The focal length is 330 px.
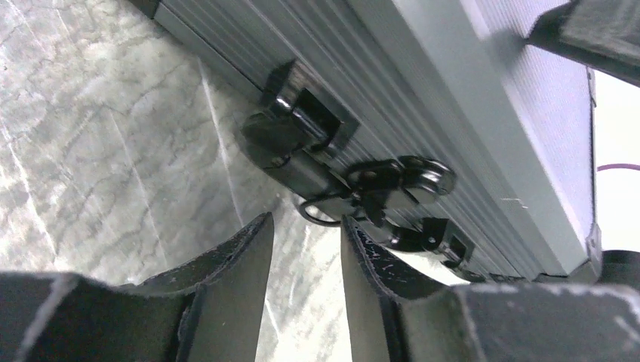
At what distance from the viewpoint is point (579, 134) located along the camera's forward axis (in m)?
0.23

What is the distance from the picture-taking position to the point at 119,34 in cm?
13.2

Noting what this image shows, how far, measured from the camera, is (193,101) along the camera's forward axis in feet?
0.50

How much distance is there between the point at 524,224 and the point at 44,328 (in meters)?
0.18

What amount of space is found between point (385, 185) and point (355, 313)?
72mm

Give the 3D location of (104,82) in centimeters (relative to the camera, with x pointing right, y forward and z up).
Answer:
(-8.5, 12.8, 4.0)

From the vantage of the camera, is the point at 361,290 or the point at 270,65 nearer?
the point at 361,290

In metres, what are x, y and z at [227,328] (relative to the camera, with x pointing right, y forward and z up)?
(-0.021, 0.076, -0.034)

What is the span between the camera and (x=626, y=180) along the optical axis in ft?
1.59

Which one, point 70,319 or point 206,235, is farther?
point 206,235

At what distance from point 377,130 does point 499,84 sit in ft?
0.15

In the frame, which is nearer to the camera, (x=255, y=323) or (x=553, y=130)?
(x=255, y=323)

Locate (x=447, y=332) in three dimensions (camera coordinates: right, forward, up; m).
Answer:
(0.015, 0.037, -0.017)

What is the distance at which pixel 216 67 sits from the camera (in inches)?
5.39

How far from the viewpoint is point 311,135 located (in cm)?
12.1

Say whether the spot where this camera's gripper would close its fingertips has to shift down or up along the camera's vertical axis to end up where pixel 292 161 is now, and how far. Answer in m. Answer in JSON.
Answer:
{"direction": "up", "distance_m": 0.028}

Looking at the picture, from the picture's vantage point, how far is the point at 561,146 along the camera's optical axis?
0.19 m

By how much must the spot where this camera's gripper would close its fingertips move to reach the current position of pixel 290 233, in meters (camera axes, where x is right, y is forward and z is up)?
(-0.010, 0.037, -0.011)

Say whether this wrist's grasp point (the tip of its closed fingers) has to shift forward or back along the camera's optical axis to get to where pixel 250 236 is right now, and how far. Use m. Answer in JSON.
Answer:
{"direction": "back", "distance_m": 0.040}

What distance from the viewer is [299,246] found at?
0.19 m

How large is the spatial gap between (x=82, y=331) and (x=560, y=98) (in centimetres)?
24.8

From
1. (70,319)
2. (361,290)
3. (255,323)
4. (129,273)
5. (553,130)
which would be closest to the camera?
(70,319)

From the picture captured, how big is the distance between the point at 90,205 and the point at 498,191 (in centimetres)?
16.9

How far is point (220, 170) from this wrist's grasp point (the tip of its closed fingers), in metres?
0.05

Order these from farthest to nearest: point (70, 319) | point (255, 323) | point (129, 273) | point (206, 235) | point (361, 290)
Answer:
point (206, 235) → point (129, 273) → point (255, 323) → point (361, 290) → point (70, 319)

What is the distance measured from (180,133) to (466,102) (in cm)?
11.9

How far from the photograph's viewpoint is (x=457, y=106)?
0.11 m
